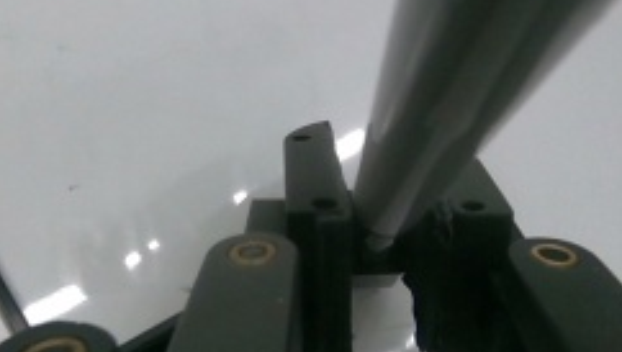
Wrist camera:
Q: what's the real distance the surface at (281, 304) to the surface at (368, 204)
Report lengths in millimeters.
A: Approx. 25 mm
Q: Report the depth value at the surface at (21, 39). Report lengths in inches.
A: Approx. 4.5 in
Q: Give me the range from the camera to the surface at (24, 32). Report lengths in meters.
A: Approx. 0.115 m
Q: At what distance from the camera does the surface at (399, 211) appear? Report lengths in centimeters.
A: Approx. 8.5 cm
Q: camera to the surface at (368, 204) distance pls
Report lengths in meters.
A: Approx. 0.086 m
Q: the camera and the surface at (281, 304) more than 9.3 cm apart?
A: No
